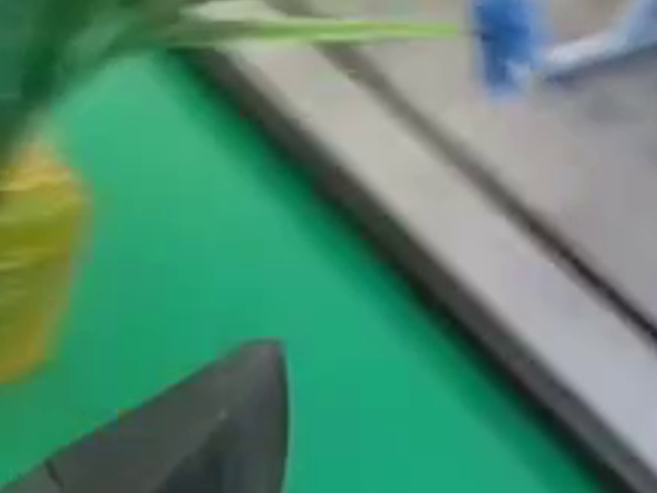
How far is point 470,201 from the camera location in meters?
1.978

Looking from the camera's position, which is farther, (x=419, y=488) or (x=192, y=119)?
(x=192, y=119)

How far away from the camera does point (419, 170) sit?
2.000 metres

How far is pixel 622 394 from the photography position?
67.42 inches

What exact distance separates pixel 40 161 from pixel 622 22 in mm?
2440

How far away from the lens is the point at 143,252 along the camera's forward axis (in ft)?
1.561

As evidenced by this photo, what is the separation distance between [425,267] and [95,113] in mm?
194

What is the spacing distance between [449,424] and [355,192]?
0.146 metres

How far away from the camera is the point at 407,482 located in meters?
0.421

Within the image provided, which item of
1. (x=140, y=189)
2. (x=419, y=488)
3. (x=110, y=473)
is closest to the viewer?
(x=110, y=473)

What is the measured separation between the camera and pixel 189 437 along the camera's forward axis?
0.081 m

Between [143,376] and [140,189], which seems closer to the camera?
[143,376]

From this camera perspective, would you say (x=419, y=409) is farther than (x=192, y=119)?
No

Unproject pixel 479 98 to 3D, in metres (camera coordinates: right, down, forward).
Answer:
(0.357, -0.347, 2.263)

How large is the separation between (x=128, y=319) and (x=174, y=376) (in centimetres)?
3.6

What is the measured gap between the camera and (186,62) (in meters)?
0.593

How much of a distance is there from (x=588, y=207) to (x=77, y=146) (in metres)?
1.712

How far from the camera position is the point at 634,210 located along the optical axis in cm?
212.3

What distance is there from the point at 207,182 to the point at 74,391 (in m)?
0.150

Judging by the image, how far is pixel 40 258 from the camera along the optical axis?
14.53 inches

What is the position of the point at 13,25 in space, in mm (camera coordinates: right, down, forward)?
(-98, -70, 322)

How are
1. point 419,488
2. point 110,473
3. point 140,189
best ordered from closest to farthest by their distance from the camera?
point 110,473 < point 419,488 < point 140,189

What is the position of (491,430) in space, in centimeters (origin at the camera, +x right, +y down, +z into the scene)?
(7.7, 8.6, 45.4)
